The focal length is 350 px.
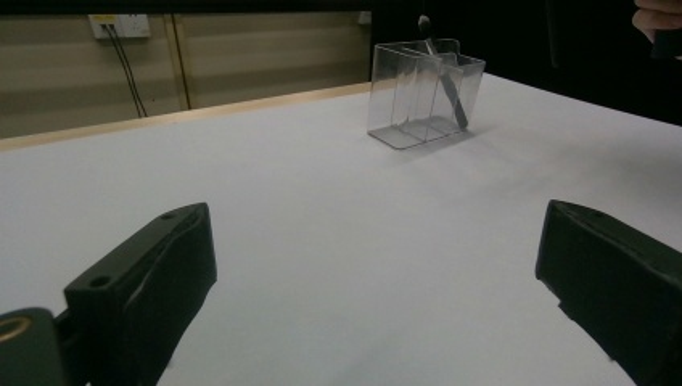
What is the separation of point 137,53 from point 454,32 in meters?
1.10

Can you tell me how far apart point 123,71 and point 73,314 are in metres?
1.47

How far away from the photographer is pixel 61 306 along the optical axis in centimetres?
19.4

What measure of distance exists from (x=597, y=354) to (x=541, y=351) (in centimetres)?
3.1

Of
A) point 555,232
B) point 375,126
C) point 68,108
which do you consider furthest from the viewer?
point 68,108

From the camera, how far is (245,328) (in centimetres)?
19.0

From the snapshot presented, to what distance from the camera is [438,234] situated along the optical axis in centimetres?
26.8

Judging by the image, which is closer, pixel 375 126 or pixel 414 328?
pixel 414 328

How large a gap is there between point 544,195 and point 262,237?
0.26m

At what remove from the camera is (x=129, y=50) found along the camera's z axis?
1.23 metres

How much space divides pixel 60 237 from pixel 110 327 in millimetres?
246

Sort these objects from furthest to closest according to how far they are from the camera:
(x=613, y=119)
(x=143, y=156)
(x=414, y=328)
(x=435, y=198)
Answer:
(x=613, y=119), (x=143, y=156), (x=435, y=198), (x=414, y=328)

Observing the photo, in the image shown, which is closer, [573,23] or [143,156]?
[143,156]

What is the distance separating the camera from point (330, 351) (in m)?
0.18

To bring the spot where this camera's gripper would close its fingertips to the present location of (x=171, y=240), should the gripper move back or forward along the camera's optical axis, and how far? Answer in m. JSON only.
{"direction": "back", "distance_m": 0.045}

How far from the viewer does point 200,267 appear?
0.255 feet

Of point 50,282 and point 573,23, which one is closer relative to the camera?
point 50,282

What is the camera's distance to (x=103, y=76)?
1212 millimetres

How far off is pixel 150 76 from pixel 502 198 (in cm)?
139.4

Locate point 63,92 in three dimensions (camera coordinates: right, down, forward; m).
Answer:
(-0.935, -0.340, 1.164)

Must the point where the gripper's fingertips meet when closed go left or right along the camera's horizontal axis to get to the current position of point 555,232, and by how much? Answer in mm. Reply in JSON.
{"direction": "right", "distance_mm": 45}

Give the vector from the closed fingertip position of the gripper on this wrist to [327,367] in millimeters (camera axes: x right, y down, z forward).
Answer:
(-17, 80, 61)

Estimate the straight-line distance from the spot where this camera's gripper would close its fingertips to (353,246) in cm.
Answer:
14.1

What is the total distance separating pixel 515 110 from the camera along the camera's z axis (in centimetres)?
52.4

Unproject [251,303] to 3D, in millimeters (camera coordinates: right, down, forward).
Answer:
(-53, 65, 205)

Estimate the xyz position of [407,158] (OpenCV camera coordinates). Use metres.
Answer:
(0.070, -0.037, 0.372)

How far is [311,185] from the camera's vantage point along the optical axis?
31.7 centimetres
